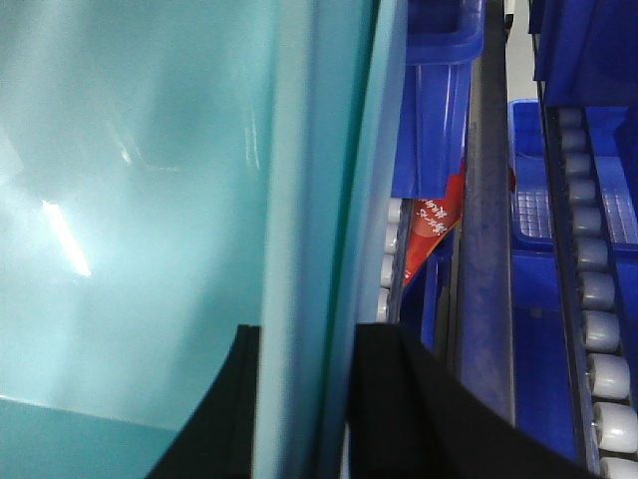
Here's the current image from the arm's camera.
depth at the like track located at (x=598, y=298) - 15.5 in
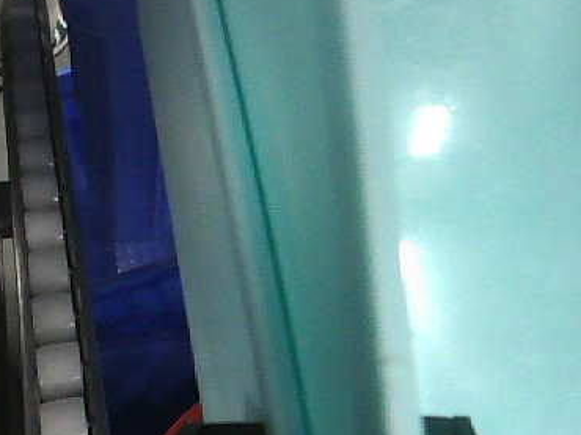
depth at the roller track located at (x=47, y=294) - 17.8 in
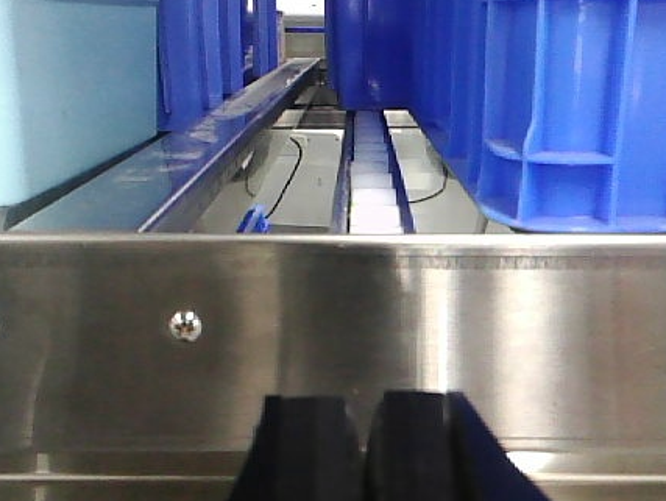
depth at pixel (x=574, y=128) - 10.2 in
